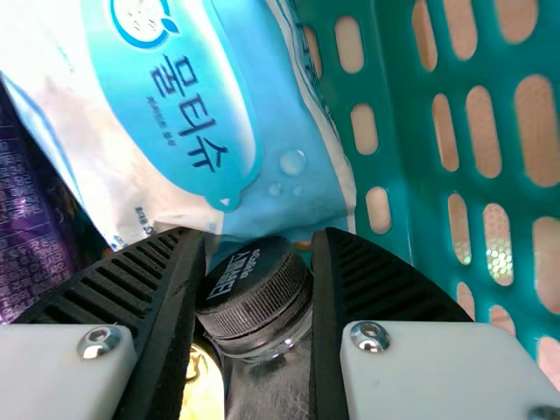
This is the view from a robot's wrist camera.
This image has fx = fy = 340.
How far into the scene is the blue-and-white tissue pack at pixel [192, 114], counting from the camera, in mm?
113 mm
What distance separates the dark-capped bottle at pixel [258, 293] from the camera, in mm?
104 mm
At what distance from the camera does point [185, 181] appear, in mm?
120 mm
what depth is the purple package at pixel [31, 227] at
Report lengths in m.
0.116 m
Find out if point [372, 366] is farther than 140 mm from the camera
Nope
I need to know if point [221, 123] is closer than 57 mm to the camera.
Nope
